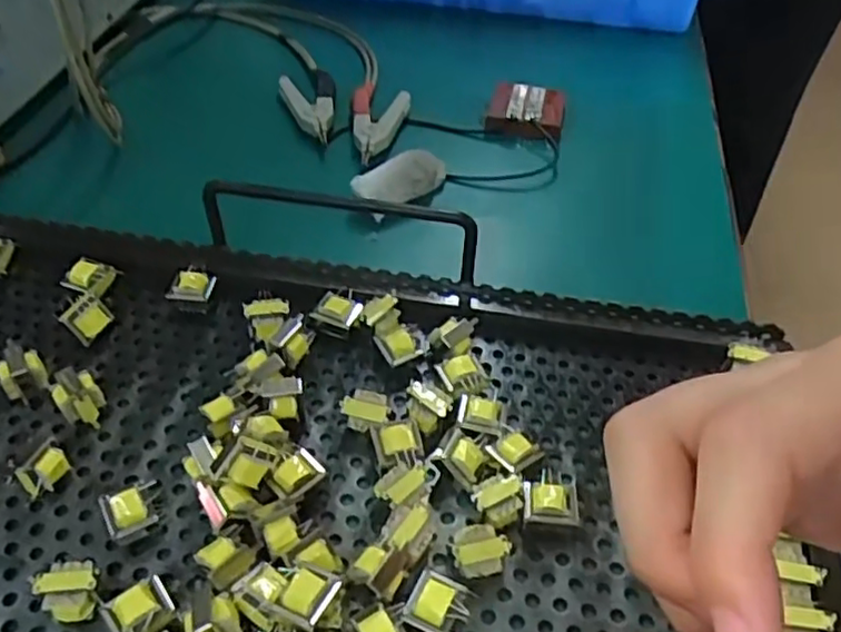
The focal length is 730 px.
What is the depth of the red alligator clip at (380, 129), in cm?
47.1
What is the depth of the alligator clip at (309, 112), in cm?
48.6
